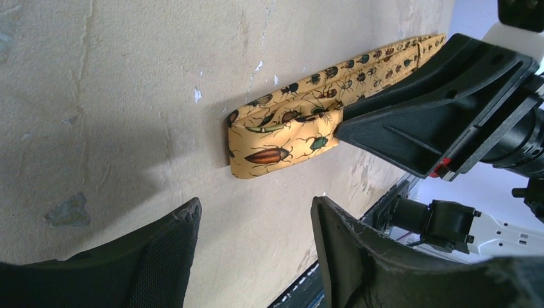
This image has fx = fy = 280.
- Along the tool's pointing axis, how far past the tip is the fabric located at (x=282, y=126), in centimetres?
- Roughly 5.2 cm ahead of the tips.
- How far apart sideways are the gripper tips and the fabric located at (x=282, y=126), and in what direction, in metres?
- Just about 0.012 m right.
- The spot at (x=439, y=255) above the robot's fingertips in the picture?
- No.
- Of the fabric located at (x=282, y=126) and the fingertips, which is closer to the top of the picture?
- The fabric located at (x=282, y=126) is nearer the top of the picture than the fingertips.
